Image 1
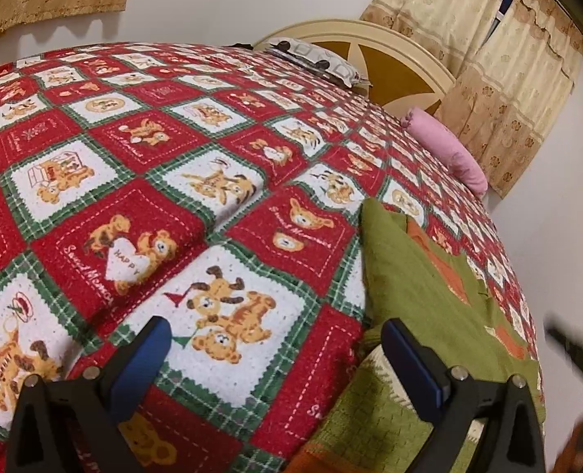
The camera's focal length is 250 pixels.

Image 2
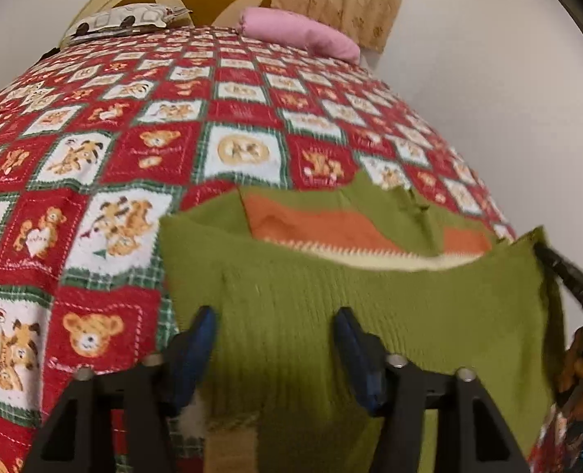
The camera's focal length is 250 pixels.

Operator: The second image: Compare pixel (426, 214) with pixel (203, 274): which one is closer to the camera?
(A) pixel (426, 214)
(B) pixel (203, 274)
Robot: B
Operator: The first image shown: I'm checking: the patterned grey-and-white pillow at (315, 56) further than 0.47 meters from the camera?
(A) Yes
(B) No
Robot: A
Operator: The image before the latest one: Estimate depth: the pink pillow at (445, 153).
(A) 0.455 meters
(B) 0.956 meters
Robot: B
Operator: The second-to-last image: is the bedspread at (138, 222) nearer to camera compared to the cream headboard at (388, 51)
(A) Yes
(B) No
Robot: A
